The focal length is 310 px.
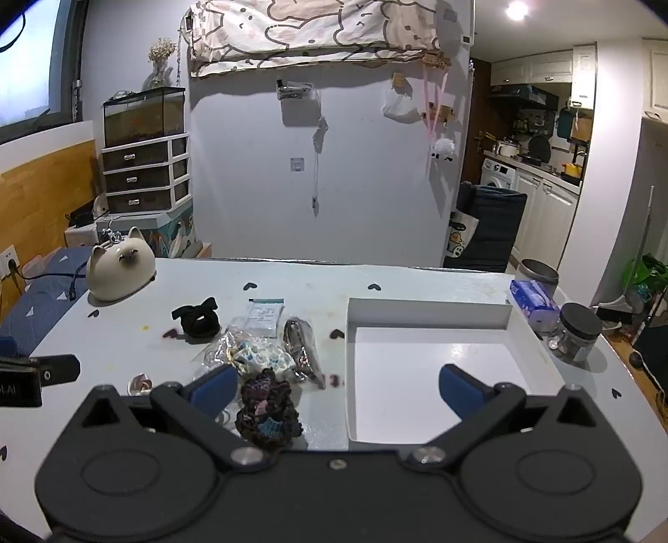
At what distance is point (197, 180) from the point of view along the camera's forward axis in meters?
1.185

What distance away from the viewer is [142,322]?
49.1 cm

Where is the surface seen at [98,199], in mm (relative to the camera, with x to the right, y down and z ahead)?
(-1087, -405, 1035)

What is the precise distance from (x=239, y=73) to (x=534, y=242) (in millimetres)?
2313

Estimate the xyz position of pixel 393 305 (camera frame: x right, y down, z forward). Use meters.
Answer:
(0.091, 0.025, 0.519)

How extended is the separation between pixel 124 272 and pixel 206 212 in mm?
809

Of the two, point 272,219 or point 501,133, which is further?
point 501,133

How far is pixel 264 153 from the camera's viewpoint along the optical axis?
3.748 feet

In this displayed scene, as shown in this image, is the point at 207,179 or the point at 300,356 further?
the point at 207,179

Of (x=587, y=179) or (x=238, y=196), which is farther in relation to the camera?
(x=587, y=179)

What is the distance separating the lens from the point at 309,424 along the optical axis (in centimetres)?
36.1

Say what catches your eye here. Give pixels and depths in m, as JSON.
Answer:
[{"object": "bow scrunchie", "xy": [196, 319], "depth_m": 0.468}, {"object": "crochet scrunchie", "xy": [266, 412], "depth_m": 0.314}, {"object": "jar", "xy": [578, 331], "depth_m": 0.421}, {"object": "white tray", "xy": [430, 311], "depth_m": 0.525}, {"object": "table", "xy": [292, 275], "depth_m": 0.664}, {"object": "tissue pack", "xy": [532, 298], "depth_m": 0.531}]

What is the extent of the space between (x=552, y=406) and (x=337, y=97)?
4.026ft

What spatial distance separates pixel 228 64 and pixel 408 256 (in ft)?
3.696

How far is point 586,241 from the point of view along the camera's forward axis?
1.476 m

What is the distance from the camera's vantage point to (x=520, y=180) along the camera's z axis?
2228 millimetres

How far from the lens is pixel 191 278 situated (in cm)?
63.4

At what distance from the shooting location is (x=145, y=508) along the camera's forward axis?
0.115 feet
